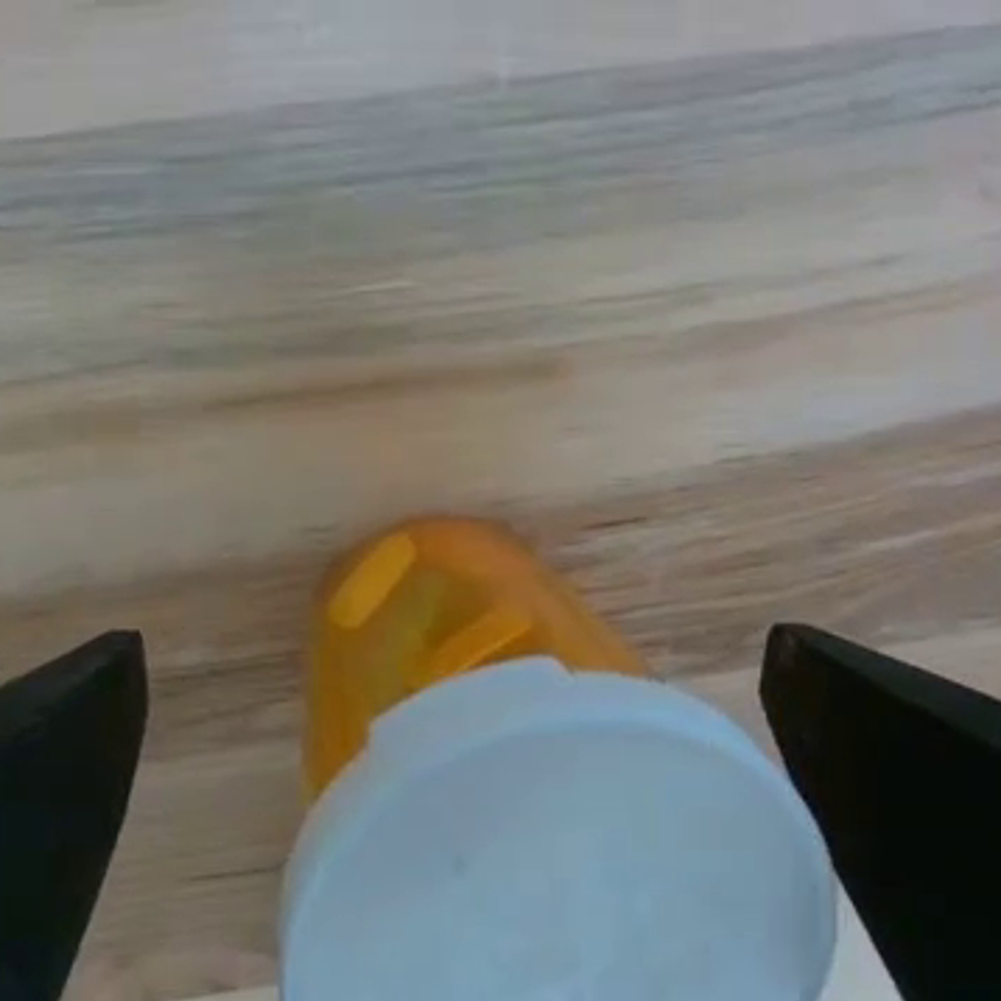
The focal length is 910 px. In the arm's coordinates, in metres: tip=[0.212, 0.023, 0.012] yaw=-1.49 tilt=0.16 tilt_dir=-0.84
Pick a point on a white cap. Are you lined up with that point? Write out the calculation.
White cap: at (560, 857)
Spot straight below the gripper: (455, 671)
Error right in the picture ≈ -0.002 m
Error up in the picture ≈ 0.007 m (as if seen from straight overhead; perspective puts the point's pixel below the landing spot)
Picture right, in the arm's axes = (cos(yaw), sin(yaw)) = (cos(-1.49), sin(-1.49)) = (0.081, -0.997)
Picture up, in the arm's axes = (-sin(yaw), cos(yaw)) = (0.997, 0.081)
Move = error right × picture right + error up × picture up = -0.002 × (0.081, -0.997) + 0.007 × (0.997, 0.081) = (0.007, 0.003) m
Goal = tip + move = (0.212, 0.023) + (0.007, 0.003) = (0.219, 0.026) m
Distance to move = √(0.007² + 0.003²) = 0.008 m
Lined up (within 0.02 m)? 0.008 < 0.02, so yes
